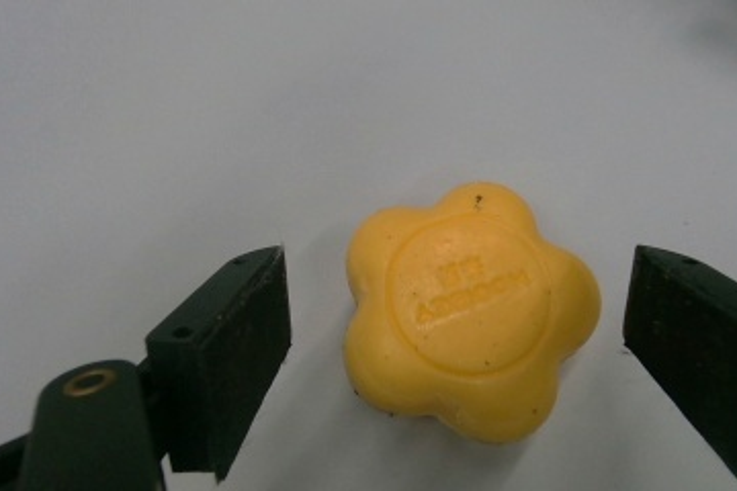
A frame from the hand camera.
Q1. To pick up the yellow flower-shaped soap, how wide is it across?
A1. Looks like 6.0 centimetres.

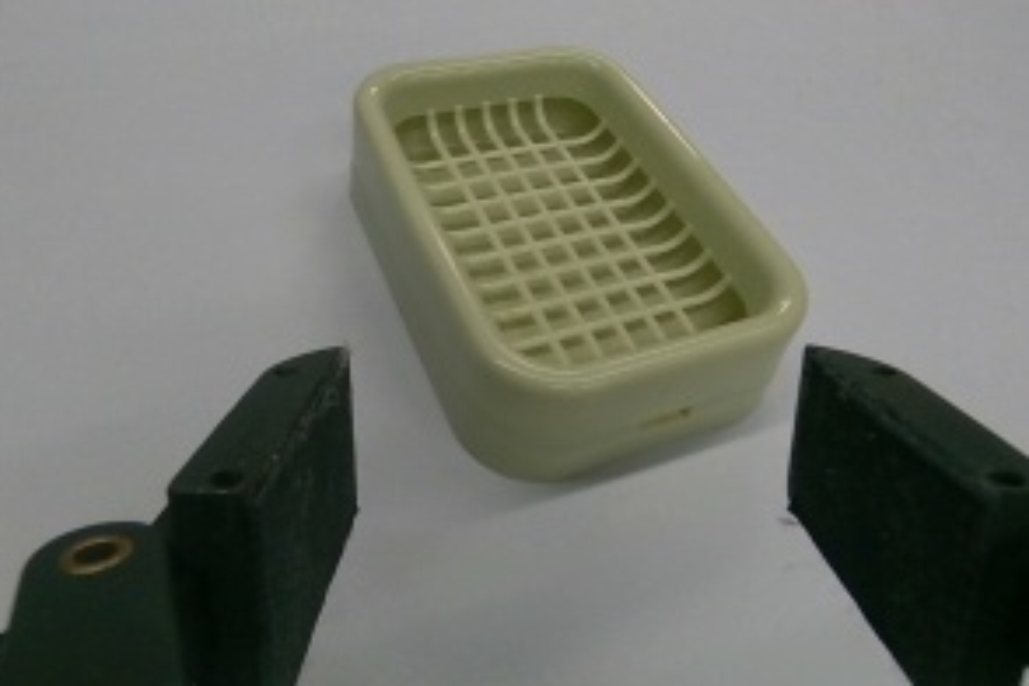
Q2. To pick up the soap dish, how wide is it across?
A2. Looks like 9.0 centimetres.

